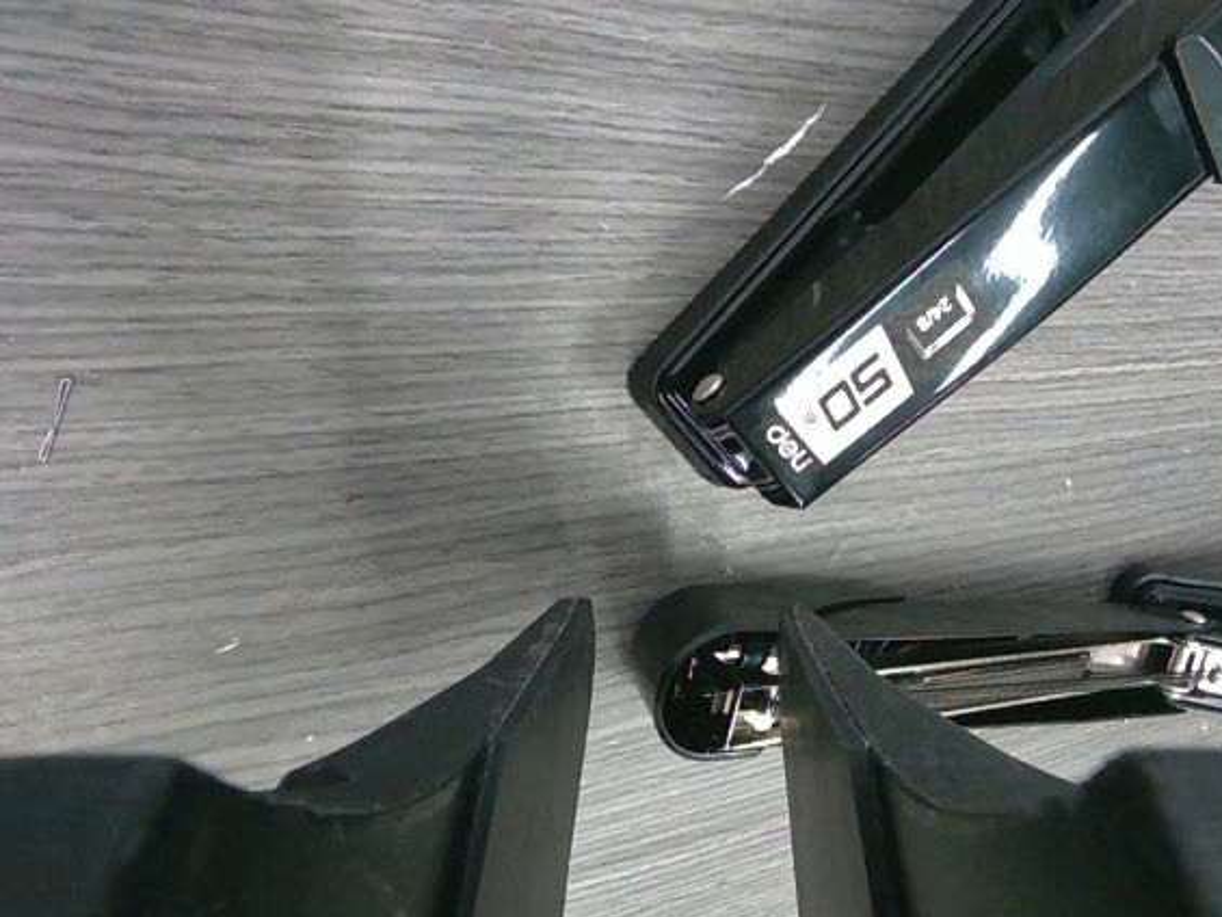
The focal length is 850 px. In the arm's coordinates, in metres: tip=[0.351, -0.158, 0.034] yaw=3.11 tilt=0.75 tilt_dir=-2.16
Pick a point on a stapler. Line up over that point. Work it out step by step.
Stapler: pixel (1054, 124)
Where the gripper would land: (637, 584)
Gap right in the image ≈ 0.045 m
Gap up in the image ≈ 0.079 m
Image right, in the arm's axes = (cos(yaw), sin(yaw)) = (cos(3.11), sin(3.11)) = (-1.000, 0.032)
Image up, in the arm's axes = (-sin(yaw), cos(yaw)) = (-0.032, -1.000)
Move = gap right × image right + gap up × image up = 0.045 × (-1.000, 0.032) + 0.079 × (-0.032, -1.000) = (-0.048, -0.078) m
Target = tip + move = (0.351, -0.158) + (-0.048, -0.078) = (0.303, -0.236) m
Length of the move = √((-0.048)² + (-0.078)²) = 0.092 m
Lined up already (within 0.02 m)? 0.092 ≥ 0.02, so no
